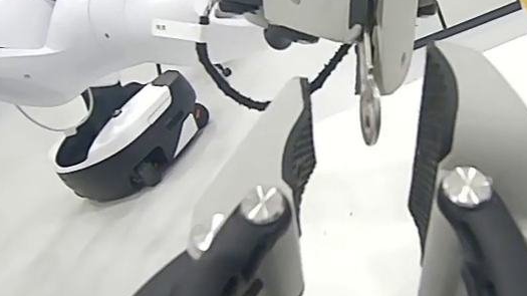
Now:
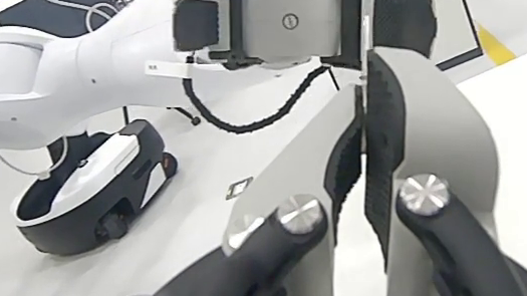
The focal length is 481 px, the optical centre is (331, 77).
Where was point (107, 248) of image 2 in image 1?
[143, 195]
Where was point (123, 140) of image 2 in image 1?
[156, 91]
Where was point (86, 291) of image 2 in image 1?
[124, 235]
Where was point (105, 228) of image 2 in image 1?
[140, 176]
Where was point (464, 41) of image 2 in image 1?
out of view
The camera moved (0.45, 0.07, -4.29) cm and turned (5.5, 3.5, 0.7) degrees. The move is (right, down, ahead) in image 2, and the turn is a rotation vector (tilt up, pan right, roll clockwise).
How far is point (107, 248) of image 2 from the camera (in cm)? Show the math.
Match in image 1: (143, 195)
Lens distortion: too large to triangulate
Depth ≈ 232.1 cm
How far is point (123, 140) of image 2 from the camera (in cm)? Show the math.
Match in image 1: (156, 91)
Lens distortion: small
With the camera's turn undone = (156, 91) rotated by (-5.5, -3.5, -0.7) degrees = (121, 141)
Disparity in x = 121 − 123 = -2 px, too small to triangulate
Depth ≈ 259.0 cm
